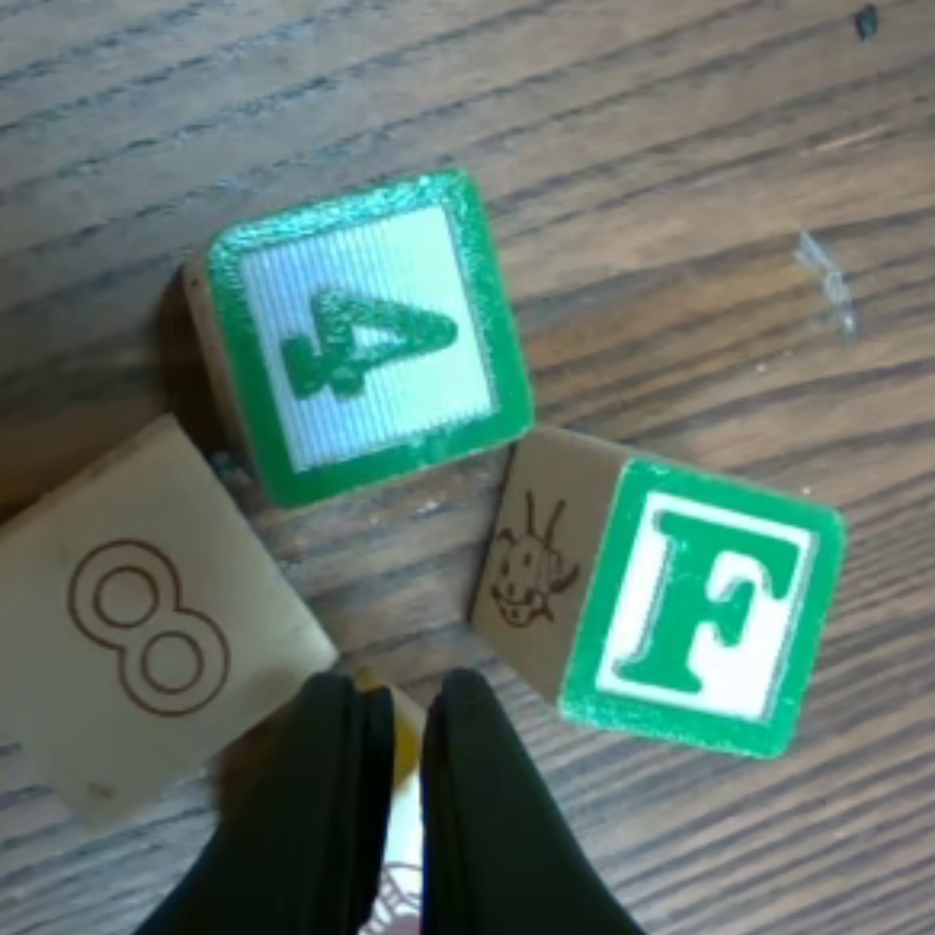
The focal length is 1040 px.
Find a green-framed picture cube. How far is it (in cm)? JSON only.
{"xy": [347, 296], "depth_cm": 10.6}
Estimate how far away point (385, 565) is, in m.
0.139
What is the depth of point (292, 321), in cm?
10.5
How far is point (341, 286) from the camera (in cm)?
10.6
